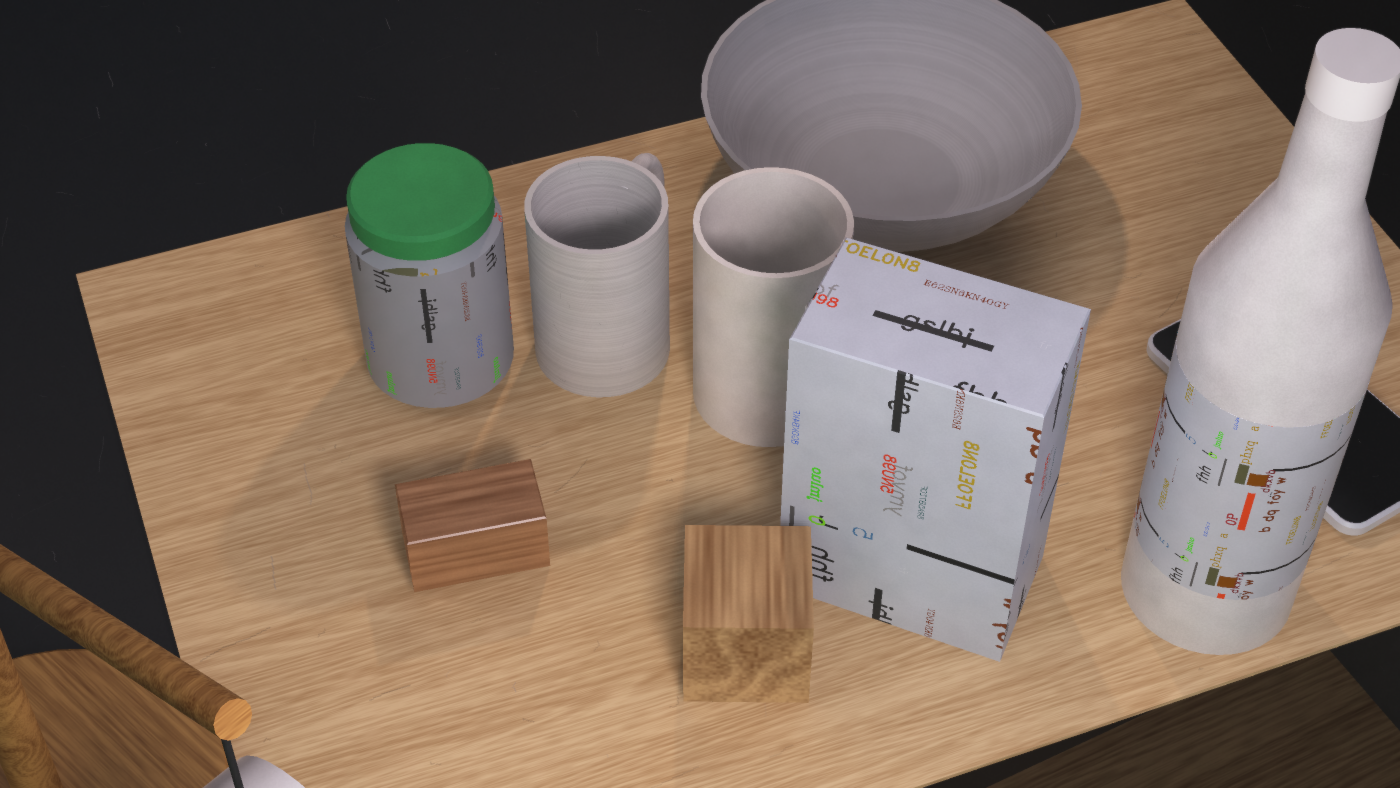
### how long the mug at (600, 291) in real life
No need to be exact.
~5 inches

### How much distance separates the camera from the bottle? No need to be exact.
~32 inches

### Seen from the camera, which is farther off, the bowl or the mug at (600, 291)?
The bowl

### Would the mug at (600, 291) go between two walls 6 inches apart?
Yes

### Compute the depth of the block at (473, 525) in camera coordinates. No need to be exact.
~37 inches

